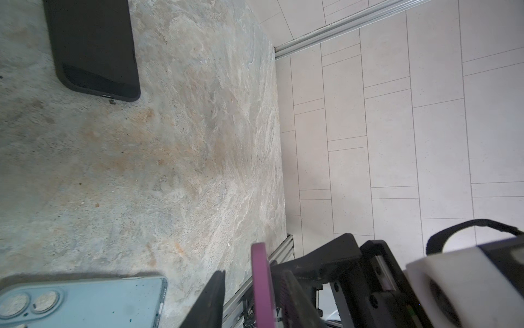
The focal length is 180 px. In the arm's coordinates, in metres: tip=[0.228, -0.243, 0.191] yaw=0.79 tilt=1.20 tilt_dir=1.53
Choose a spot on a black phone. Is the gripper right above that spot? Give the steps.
Black phone: at (88, 25)
Where the gripper would land: (82, 252)
Offset right in the picture ~ -0.032 m (as if seen from straight overhead; perspective puts the point's pixel right of the landing spot)
Offset up in the picture ~ 0.209 m
Picture right, in the arm's axes = (cos(yaw), sin(yaw)) = (cos(0.79), sin(0.79)) = (0.704, 0.710)
Picture up, in the arm's axes = (-sin(yaw), cos(yaw)) = (-0.710, 0.704)
Move = offset right * picture right + offset up * picture up = -0.032 * (0.704, 0.710) + 0.209 * (-0.710, 0.704) = (-0.171, 0.124) m
Goal = tip + move = (0.228, -0.243) + (-0.171, 0.124) = (0.057, -0.119) m
Distance to move = sqrt((-0.171)**2 + 0.124**2) = 0.211 m
Lined up (within 0.02 m)? 0.211 >= 0.02, so no
